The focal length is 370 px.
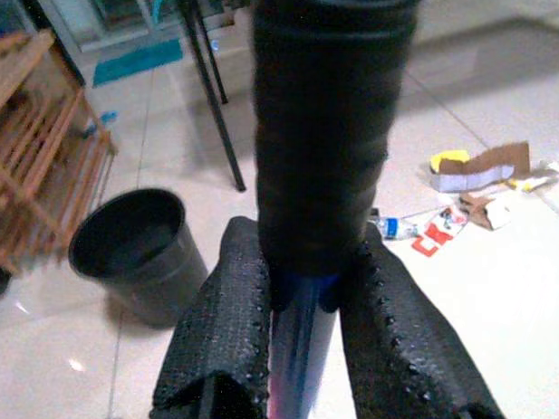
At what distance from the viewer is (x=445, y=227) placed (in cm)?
93.2

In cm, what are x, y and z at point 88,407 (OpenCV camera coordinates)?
(-41.4, 42.9, 79.9)

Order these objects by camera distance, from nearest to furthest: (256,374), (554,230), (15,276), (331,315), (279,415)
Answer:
1. (256,374)
2. (331,315)
3. (279,415)
4. (554,230)
5. (15,276)

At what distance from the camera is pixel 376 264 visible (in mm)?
74

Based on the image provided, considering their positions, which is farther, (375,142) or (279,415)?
(279,415)

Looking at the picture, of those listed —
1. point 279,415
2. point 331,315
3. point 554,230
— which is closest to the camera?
point 331,315

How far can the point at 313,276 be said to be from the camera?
0.075m

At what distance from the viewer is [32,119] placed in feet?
4.033

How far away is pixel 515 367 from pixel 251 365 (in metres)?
0.841

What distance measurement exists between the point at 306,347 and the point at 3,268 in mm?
1268

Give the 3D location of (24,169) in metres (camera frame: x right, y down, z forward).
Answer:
(-0.710, -0.111, 1.025)

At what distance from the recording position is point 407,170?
1.093m

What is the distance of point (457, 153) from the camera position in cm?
102.3

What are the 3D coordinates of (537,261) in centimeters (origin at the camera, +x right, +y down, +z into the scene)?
(58.3, 11.9, 83.3)

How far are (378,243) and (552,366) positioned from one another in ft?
2.752

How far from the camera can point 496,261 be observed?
85.0 centimetres

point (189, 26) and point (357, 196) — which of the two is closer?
point (357, 196)

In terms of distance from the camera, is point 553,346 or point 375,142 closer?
point 375,142

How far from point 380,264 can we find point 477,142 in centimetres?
121.1

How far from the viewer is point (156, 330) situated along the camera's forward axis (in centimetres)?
88.7

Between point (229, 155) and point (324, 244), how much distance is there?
3.323 ft

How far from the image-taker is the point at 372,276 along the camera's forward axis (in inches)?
2.85

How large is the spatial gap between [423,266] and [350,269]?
0.875m
